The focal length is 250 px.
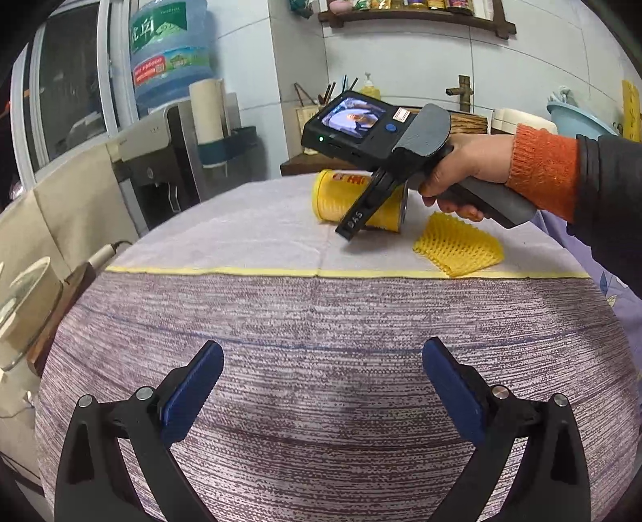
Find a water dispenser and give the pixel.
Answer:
(160, 161)

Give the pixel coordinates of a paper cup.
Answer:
(22, 306)

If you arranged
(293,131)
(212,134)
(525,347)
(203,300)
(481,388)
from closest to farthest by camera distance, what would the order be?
(481,388)
(525,347)
(203,300)
(212,134)
(293,131)

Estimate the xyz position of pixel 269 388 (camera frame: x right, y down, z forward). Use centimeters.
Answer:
(-3.7, 9.1, 15.8)

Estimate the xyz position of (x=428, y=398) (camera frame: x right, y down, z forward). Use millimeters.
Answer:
(74, 93, 140)

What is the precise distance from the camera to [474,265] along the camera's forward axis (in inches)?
9.12

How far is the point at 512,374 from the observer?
13.6 centimetres

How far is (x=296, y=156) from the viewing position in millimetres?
722

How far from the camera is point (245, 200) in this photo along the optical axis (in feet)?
1.411

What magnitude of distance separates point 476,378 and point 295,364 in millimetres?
133

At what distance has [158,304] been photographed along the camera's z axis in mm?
235

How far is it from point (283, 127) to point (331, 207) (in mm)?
501

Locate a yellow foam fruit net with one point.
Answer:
(460, 248)

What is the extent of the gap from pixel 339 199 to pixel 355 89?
2.649ft

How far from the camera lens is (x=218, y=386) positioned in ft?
0.521

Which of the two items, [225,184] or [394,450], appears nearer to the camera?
[394,450]

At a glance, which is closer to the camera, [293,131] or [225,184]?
[225,184]

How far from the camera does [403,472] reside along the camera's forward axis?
10.1 centimetres

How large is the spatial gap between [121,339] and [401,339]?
0.916 feet

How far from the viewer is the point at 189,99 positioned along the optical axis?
46.1 cm
